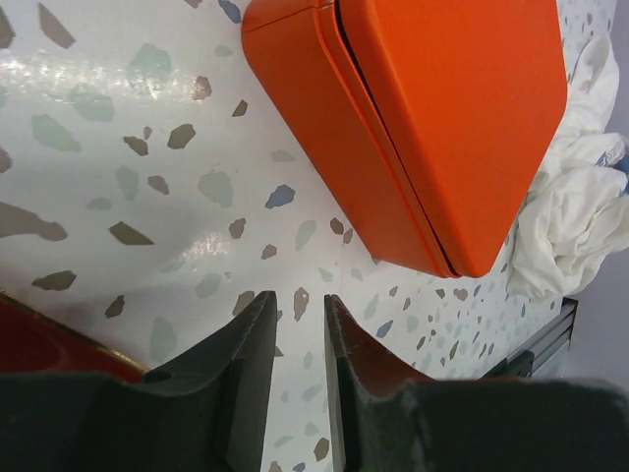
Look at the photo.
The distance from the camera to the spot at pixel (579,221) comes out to 40.6 cm.
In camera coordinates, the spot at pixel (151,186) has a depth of 16.1 cm.
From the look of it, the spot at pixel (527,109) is 23.4 cm from the camera.
